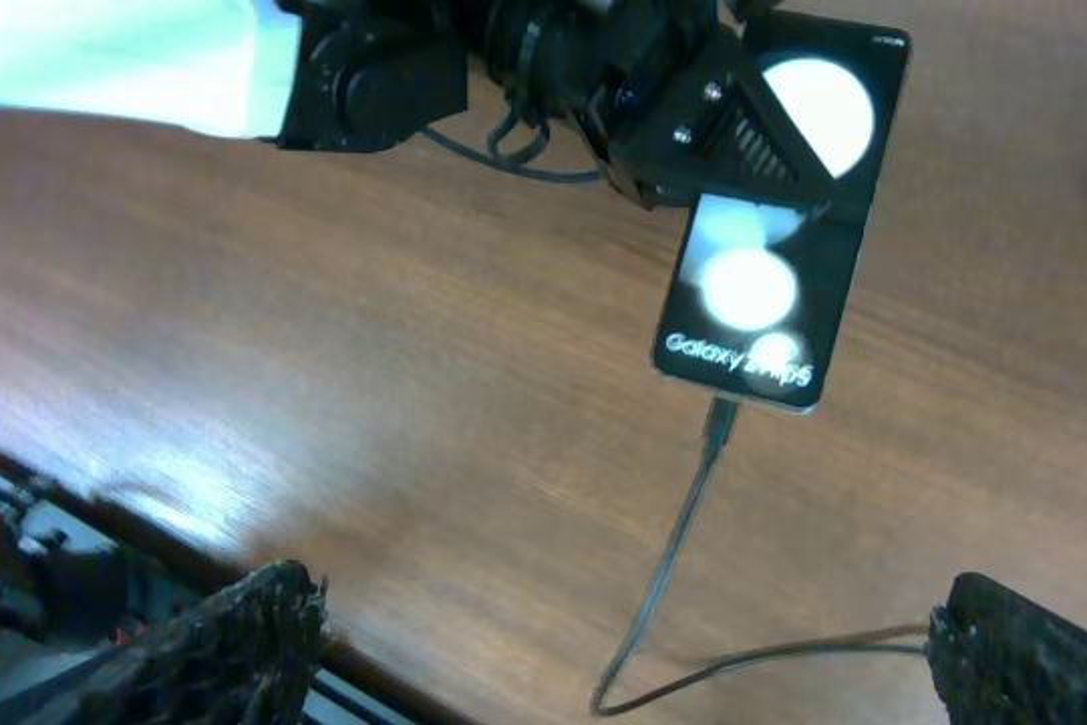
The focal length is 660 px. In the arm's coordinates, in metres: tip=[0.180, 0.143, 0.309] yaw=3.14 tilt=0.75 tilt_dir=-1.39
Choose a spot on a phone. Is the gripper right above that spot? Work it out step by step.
Phone: at (757, 293)
Going straight down, the gripper lands at: (722, 574)
Error right in the picture ≈ 0.025 m
Error up in the picture ≈ 0.114 m
Picture right, in the arm's axes = (cos(yaw), sin(yaw)) = (cos(3.14), sin(3.14)) = (-1.000, 0.002)
Picture up, in the arm's axes = (-sin(yaw), cos(yaw)) = (-0.002, -1.000)
Move = error right × picture right + error up × picture up = 0.025 × (-1.000, 0.002) + 0.114 × (-0.002, -1.000) = (-0.025, -0.114) m
New position = tip + move = (0.180, 0.143) + (-0.025, -0.114) = (0.155, 0.029) m
Distance to move = √((-0.025)² + (-0.114)²) = 0.117 m
Lined up (within 0.02 m)? 0.117 ≥ 0.02, so no
